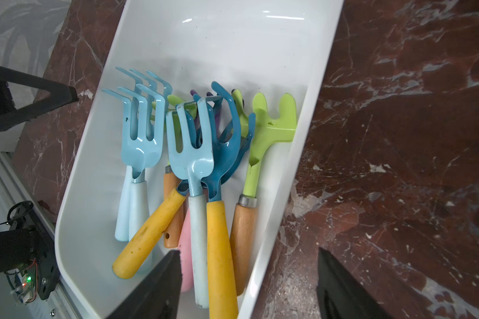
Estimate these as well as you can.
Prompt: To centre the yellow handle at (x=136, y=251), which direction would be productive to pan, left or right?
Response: left

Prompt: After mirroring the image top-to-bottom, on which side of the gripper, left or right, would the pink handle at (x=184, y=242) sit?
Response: left

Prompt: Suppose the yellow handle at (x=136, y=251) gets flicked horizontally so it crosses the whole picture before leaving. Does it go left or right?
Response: right

